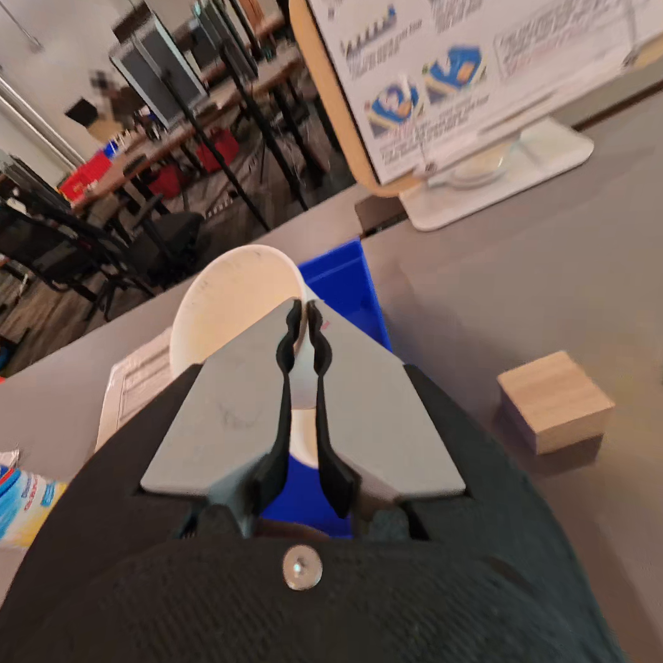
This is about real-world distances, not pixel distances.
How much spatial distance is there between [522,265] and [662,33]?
0.778ft

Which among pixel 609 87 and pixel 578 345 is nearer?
pixel 578 345

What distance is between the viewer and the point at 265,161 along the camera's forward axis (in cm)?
327.7

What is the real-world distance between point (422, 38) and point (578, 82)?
15.7cm

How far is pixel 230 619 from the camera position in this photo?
0.043m

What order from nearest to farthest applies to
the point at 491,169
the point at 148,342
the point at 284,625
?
the point at 284,625 → the point at 491,169 → the point at 148,342

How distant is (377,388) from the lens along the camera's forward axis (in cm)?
8.9

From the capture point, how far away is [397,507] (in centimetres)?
6.3

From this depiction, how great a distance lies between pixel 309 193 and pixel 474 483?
255.1 centimetres

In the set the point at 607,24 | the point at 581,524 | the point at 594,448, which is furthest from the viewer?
the point at 607,24

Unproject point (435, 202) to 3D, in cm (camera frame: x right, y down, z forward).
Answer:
(15.3, -19.4, 52.1)

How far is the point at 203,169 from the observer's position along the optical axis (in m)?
4.061

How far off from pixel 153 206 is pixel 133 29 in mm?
659

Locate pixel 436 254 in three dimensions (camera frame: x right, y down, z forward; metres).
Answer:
(0.137, -0.104, 0.463)

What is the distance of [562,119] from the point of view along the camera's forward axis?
20.19 inches

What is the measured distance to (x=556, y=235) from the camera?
40.1 centimetres

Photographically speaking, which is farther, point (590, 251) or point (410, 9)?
point (590, 251)

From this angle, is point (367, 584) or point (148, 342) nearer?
point (367, 584)

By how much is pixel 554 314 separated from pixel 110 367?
2.513ft

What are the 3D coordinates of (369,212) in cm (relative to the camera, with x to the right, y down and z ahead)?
(6.1, -20.5, 58.9)

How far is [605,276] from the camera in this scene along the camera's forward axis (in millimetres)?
350

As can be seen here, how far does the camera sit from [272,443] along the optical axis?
72mm

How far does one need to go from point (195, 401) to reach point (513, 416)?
286 millimetres
